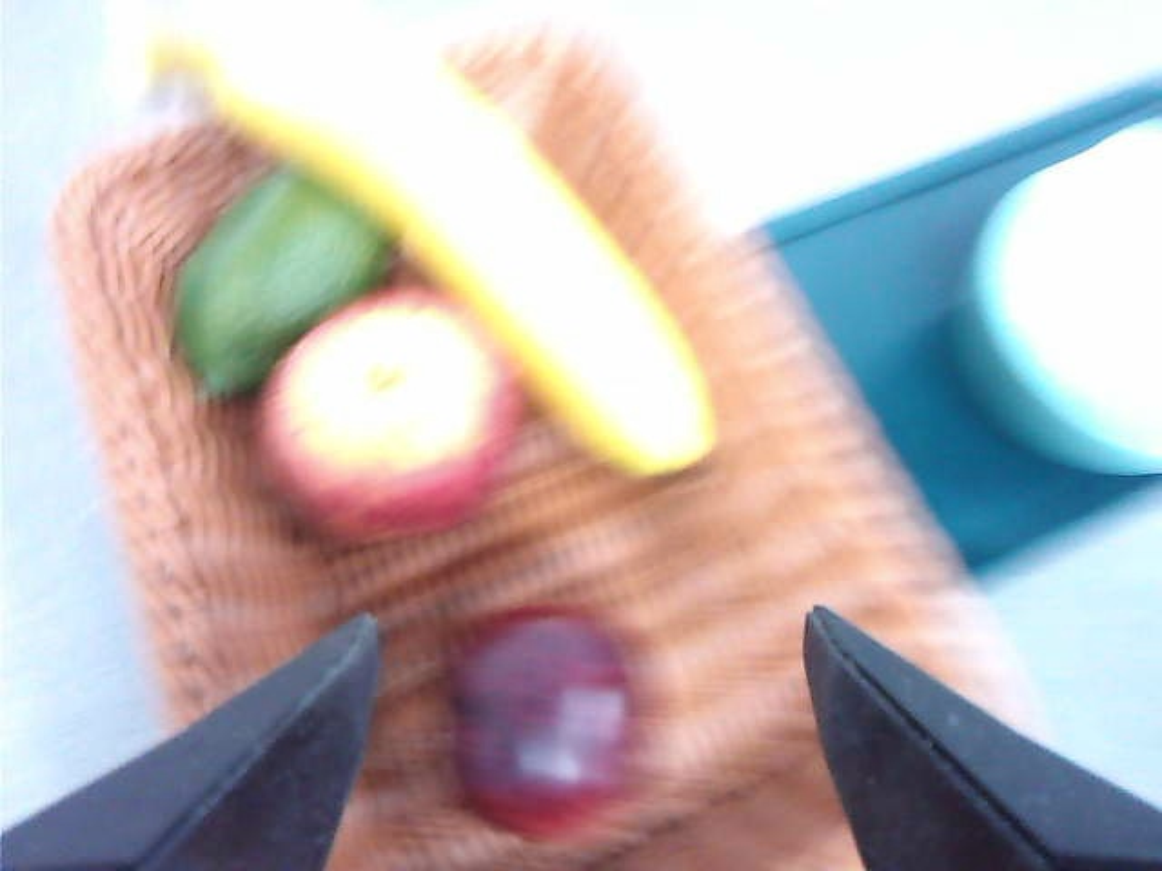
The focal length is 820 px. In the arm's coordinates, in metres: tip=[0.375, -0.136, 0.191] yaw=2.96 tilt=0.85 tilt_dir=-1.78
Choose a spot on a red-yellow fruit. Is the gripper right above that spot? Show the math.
Red-yellow fruit: pixel (389, 412)
Spot straight below the gripper: (589, 738)
Offset right in the picture ≈ -0.054 m
Offset up in the picture ≈ 0.080 m
Picture right, in the arm's axes = (cos(yaw), sin(yaw)) = (cos(2.96), sin(2.96)) = (-0.984, 0.181)
Picture up, in the arm's axes = (-sin(yaw), cos(yaw)) = (-0.181, -0.984)
Move = offset right × picture right + offset up × picture up = -0.054 × (-0.984, 0.181) + 0.080 × (-0.181, -0.984) = (0.039, -0.088) m
Target = tip + move = (0.375, -0.136) + (0.039, -0.088) = (0.414, -0.224) m
Length of the move = √(0.039² + (-0.088)²) = 0.096 m
Lined up (within 0.02 m)? 0.096 ≥ 0.02, so no
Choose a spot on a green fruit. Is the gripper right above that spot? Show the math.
Green fruit: pixel (293, 253)
Spot straight below the gripper: (589, 738)
Offset right in the picture ≈ -0.092 m
Offset up in the picture ≈ 0.142 m
Picture right, in the arm's axes = (cos(yaw), sin(yaw)) = (cos(2.96), sin(2.96)) = (-0.984, 0.181)
Picture up, in the arm's axes = (-sin(yaw), cos(yaw)) = (-0.181, -0.984)
Move = offset right × picture right + offset up × picture up = -0.092 × (-0.984, 0.181) + 0.142 × (-0.181, -0.984) = (0.065, -0.156) m
Target = tip + move = (0.375, -0.136) + (0.065, -0.156) = (0.440, -0.292) m
Length of the move = √(0.065² + (-0.156)²) = 0.169 m
Lined up (within 0.02 m)? 0.169 ≥ 0.02, so no
